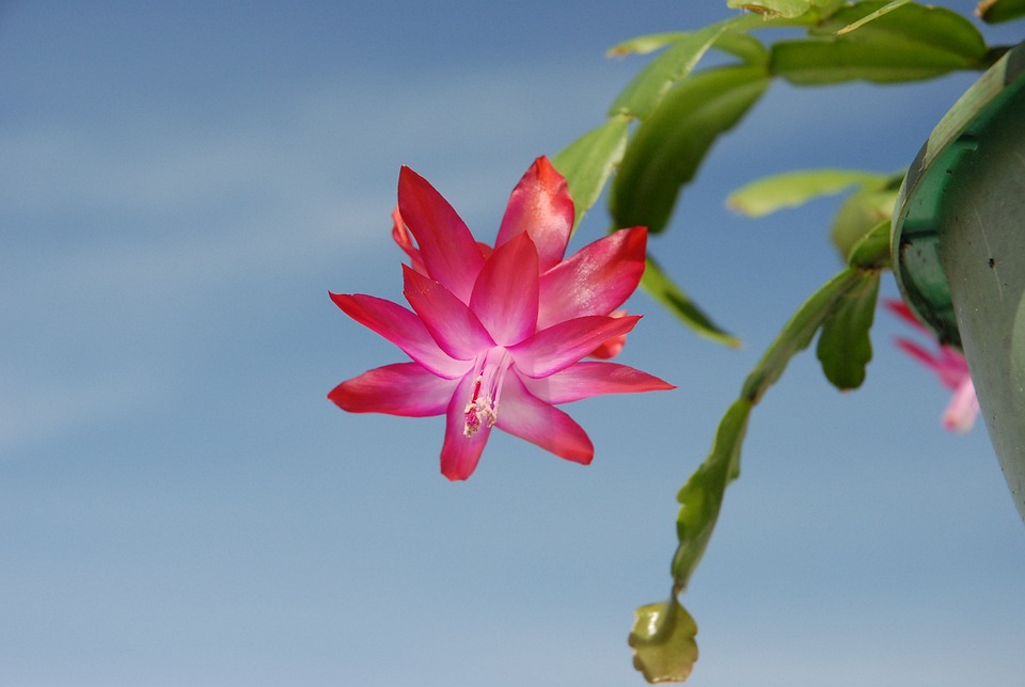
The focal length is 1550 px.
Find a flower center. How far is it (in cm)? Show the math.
Position in the image: (486, 389)
Edges: (472, 435), (499, 347)
Size in the image = √((499 - 472)² + (435 - 347)²) = 92 px
True size ≈ 1.7 cm
Distance = focal length × true size / size in the image = 1550 × 1.7 / 92 = 28.6 cm
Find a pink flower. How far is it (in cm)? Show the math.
Position in the image: (501, 320)
Edges: (347, 410), (645, 230)
Size in the image = √((645 - 347)² + (410 - 230)²) = 348 px
True size ≈ 6.5 cm
Distance = focal length × true size / size in the image = 1550 × 6.5 / 348 = 29.0 cm
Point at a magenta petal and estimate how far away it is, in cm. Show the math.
Position in the image: (593, 382)
Edges: (524, 385), (675, 386)
Size in the image = √((675 - 524)² + (386 - 385)²) = 151 px
True size ≈ 2.8 cm
Distance = focal length × true size / size in the image = 1550 × 2.8 / 151 = 28.7 cm
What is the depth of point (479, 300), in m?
0.283
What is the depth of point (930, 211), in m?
0.304
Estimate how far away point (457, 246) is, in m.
0.288
